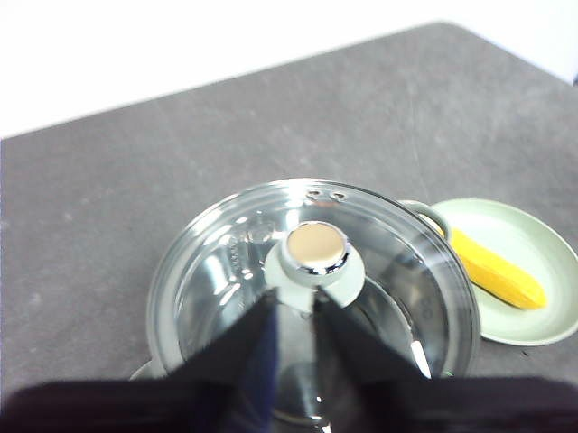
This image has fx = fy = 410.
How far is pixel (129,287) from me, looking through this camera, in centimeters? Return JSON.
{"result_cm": 47.2}
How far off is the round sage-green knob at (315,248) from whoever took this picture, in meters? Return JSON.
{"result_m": 0.265}
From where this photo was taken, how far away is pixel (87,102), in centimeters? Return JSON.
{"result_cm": 68.8}
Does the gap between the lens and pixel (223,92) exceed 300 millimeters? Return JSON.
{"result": true}
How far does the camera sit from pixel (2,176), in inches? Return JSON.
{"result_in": 23.7}
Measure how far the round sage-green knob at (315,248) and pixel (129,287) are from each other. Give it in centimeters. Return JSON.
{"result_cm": 29.7}
